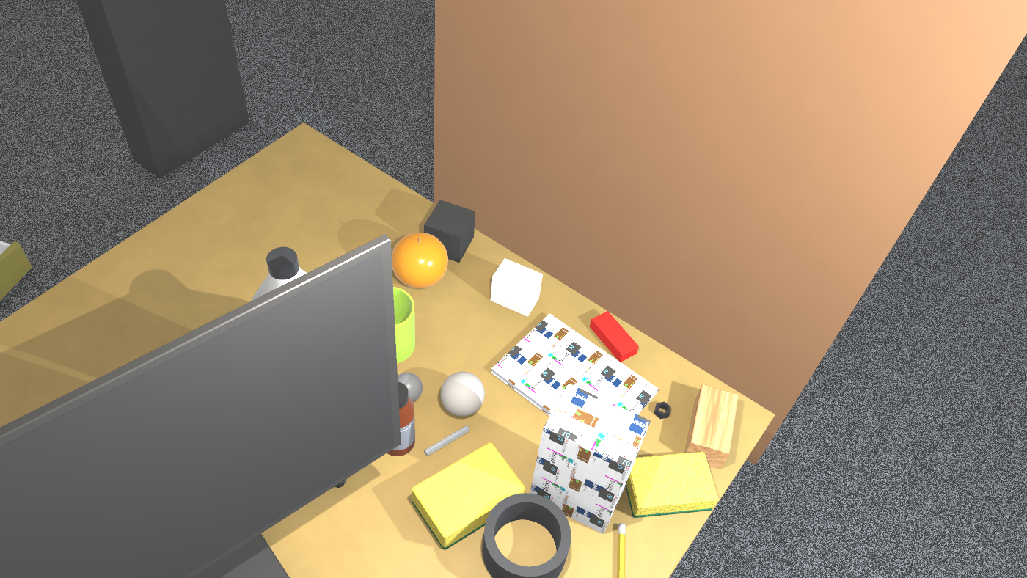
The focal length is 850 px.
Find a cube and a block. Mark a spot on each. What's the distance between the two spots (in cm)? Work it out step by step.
Cube: at (452, 228), depth: about 123.6 cm
Block: at (516, 287), depth: about 118.1 cm
Offset in the image plane: about 12.6 cm
Depth offset = 123.6 - 118.1 = 5.5 cm
Distance = sqrt(offset in the image plane^2 + depth offset^2) = sqrt(12.6^2 + 5.5^2) = 13.7 cm
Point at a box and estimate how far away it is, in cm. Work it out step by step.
Pixel: (587, 455)
Opposite edges: (542, 438), (627, 477)
Size in the image = sqrt((627 - 542)^2 + (477 - 438)^2) = 94 px
Real size: about 10.0 cm
Depth = focal length * real size / size in the image = 850 * 10.0 / 94 = 90.4 cm
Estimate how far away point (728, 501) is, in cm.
178.2
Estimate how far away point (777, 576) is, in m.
1.688
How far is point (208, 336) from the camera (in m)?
0.616
